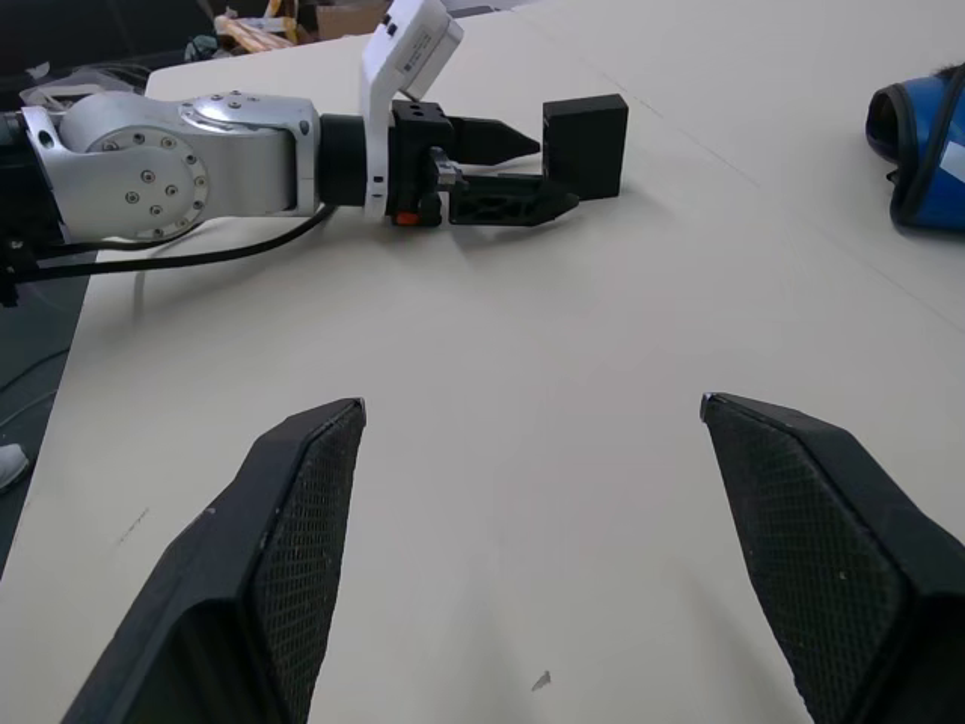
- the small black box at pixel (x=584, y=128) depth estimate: 33.7 cm
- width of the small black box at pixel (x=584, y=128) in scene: 4.7 cm
